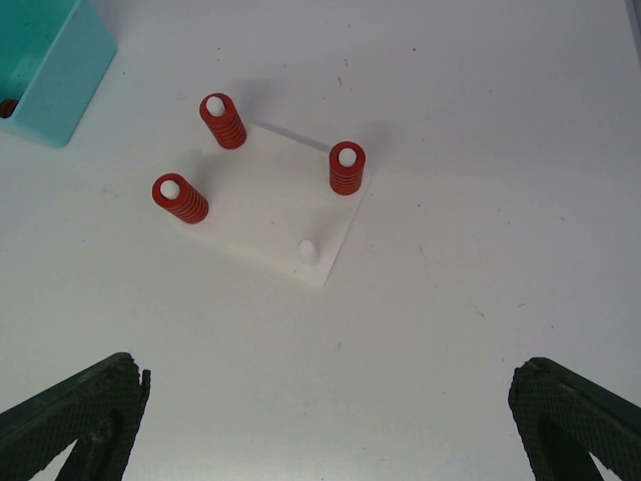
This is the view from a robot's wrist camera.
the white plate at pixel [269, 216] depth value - 37.5 centimetres
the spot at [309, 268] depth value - 36.2 centimetres
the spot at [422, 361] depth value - 34.8 centimetres
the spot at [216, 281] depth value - 36.7 centimetres
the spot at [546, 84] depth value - 40.8 centimetres
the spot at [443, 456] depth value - 33.1 centimetres
